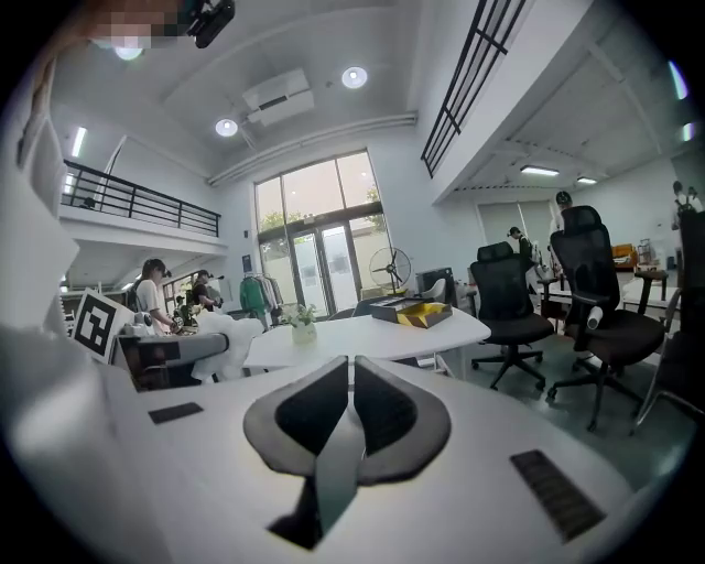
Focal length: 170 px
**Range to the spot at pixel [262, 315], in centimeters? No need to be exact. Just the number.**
398

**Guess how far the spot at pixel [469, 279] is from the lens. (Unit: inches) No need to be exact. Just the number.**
138

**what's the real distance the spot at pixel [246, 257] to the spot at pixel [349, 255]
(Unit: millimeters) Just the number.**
2844

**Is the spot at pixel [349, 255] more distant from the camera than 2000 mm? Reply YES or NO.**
YES

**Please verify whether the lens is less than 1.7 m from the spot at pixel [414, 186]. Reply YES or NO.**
NO

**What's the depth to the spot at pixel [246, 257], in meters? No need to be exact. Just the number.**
4.10

